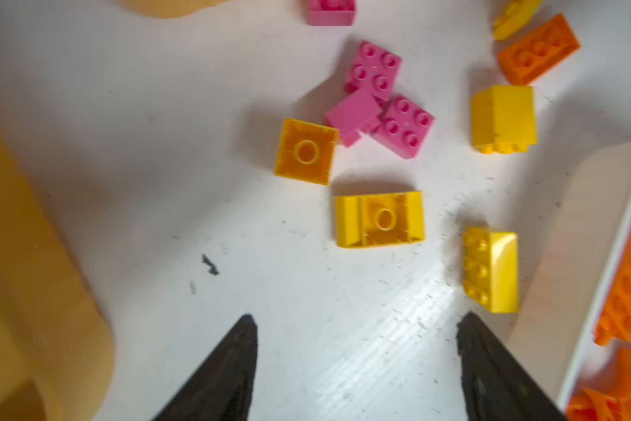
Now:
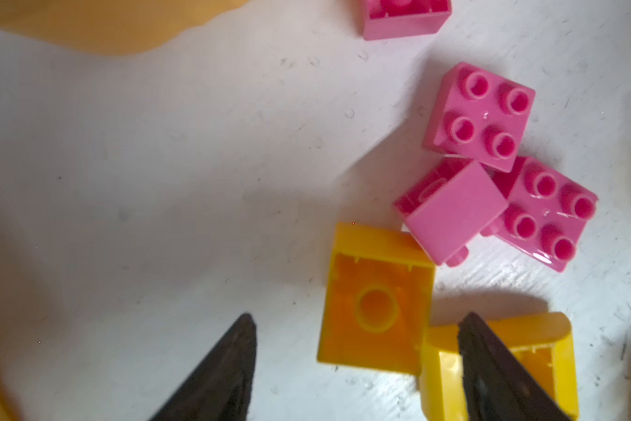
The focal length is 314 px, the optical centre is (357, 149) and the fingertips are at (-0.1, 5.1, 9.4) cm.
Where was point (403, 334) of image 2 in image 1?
[320, 166]
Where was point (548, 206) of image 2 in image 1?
[407, 119]
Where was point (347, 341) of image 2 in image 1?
[291, 166]
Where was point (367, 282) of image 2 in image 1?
[302, 138]
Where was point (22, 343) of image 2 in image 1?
[73, 198]
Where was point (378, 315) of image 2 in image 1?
[307, 156]
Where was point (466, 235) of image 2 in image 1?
[357, 123]
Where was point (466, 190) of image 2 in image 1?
[359, 100]
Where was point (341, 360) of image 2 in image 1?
[287, 175]
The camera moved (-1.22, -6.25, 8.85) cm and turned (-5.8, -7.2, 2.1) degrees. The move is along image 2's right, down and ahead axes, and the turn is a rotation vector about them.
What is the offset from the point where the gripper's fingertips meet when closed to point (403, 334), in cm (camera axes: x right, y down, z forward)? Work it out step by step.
Same point in image 1: (320, 166)
Lens distortion: small
Corrected for the turn = (320, 166) rotated by (5.8, 7.2, -2.1) degrees = (360, 135)
Parallax in y = 135 - 334 = -199 px
Pixels from centre = 135 - 149 = -14 px
Depth = (focal length * move down - pixels from centre * move ahead) / parallax = (314 * (-6.25) - (-14) * 8.85) / (-199) = (-1962.5 - (-123.9)) / (-199) = -1838.6 / (-199) = 9.2 cm
Right of the camera ≈ 1.4 cm
Down from the camera ≈ 5.1 cm
Offset = (right, down, depth) - fingertips = (1.4, 5.1, 9.2) - (-0.1, 5.1, 9.4) = (1.5, 0.0, -0.2) cm
Would the fingertips close on that exact spot? yes
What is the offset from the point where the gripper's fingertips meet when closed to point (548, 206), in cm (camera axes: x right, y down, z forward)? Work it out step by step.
Same point in image 1: (407, 119)
Lens distortion: small
Corrected for the turn = (407, 119) rotated by (5.8, 7.2, -2.1) degrees = (448, 82)
Parallax in y = 82 - 206 = -124 px
Pixels from centre = 82 - 149 = -67 px
Depth = (focal length * move down - pixels from centre * move ahead) / parallax = (314 * (-6.25) - (-67) * 8.85) / (-124) = (-1962.5 - (-592.95)) / (-124) = -1369.55 / (-124) = 11.0 cm
Right of the camera = (x - centre x) * depth / focal length = (548 - 357) * 11.0 / 314 = 6.7 cm
Down from the camera = (y - centre y) * depth / focal length = (206 - 149) * 11.0 / 314 = 2.0 cm
Offset = (right, down, depth) - fingertips = (6.7, 2.0, 11.0) - (-0.1, 5.1, 9.4) = (6.8, -3.1, 1.6) cm
Would the fingertips close on that exact spot? no
